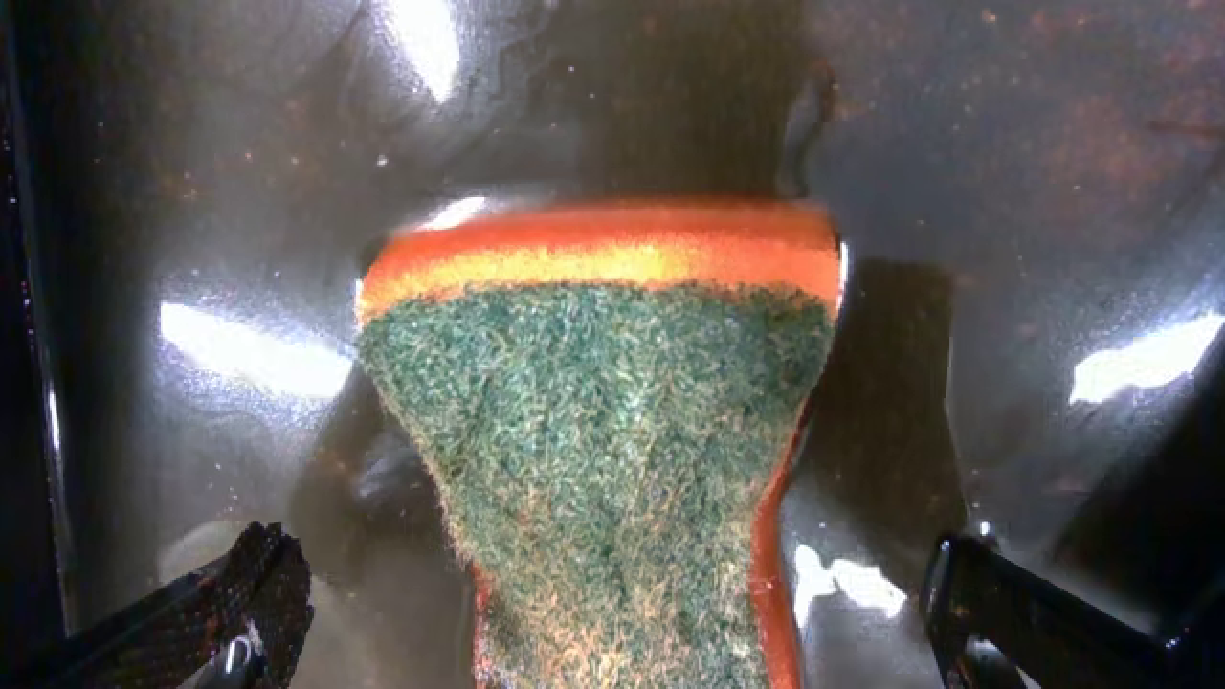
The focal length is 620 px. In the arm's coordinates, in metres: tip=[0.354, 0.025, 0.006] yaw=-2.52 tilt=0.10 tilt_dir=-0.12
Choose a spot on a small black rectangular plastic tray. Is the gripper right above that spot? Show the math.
Small black rectangular plastic tray: pixel (1072, 228)
Spot straight below the gripper: (614, 526)
Gap right in the image ≈ 0.059 m
Gap up in the image ≈ 0.052 m
Image right, in the arm's axes = (cos(yaw), sin(yaw)) = (cos(-2.52), sin(-2.52)) = (-0.813, -0.582)
Image up, in the arm's axes = (-sin(yaw), cos(yaw)) = (0.582, -0.813)
Move = gap right × image right + gap up × image up = 0.059 × (-0.813, -0.582) + 0.052 × (0.582, -0.813) = (-0.018, -0.077) m
New position = tip + move = (0.354, 0.025) + (-0.018, -0.077) = (0.336, -0.052) m
Distance to move = √((-0.018)² + (-0.077)²) = 0.079 m
Lined up (within 0.02 m)? 0.079 ≥ 0.02, so no
